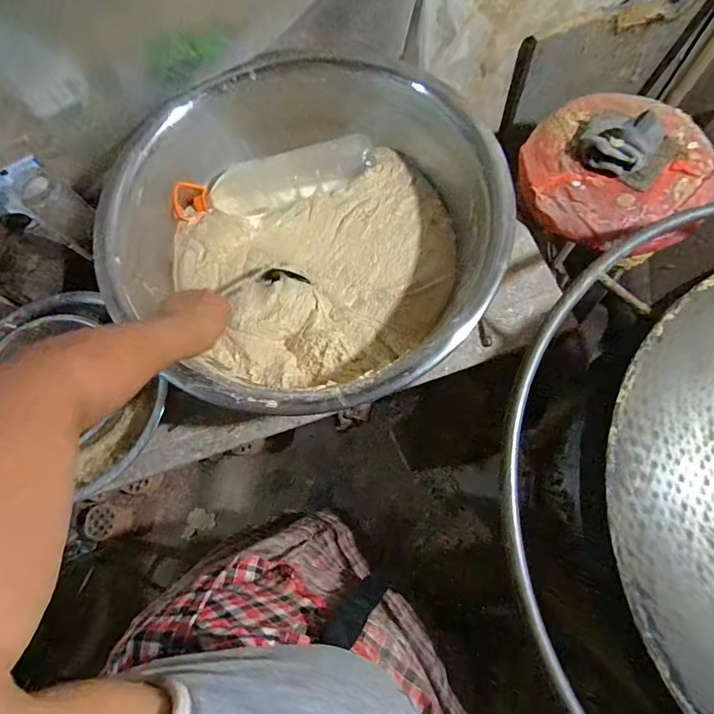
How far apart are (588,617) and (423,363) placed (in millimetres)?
373

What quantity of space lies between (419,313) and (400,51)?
0.442 m

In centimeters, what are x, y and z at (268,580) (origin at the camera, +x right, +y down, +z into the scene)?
(-9.0, 22.7, 45.2)

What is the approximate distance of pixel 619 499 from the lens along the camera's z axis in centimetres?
46.3

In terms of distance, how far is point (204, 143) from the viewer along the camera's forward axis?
774 mm

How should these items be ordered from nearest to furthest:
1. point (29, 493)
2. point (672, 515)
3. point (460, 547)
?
point (29, 493) < point (672, 515) < point (460, 547)

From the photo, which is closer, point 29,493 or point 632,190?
point 29,493

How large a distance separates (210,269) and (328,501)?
825mm

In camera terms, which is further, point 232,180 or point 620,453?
point 232,180

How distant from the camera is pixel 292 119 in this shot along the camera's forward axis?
0.805m

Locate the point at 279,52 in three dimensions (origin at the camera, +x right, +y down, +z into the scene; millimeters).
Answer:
(-126, -495, 724)

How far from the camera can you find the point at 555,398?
0.788m

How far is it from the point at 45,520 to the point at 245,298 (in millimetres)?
533

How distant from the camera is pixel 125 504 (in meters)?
1.291

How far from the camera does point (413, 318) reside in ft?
2.395

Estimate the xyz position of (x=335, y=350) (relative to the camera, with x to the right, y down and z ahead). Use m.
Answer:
(-0.034, -0.011, 0.707)

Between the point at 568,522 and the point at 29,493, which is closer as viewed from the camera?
the point at 29,493

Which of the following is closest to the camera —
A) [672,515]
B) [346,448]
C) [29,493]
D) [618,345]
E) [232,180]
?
[29,493]

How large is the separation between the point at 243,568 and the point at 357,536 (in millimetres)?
932

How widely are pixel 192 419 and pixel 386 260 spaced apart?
0.423 metres

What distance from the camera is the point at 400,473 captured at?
1.330m

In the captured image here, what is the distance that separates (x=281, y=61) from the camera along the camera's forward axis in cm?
73.6

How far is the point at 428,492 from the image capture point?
1.298 meters
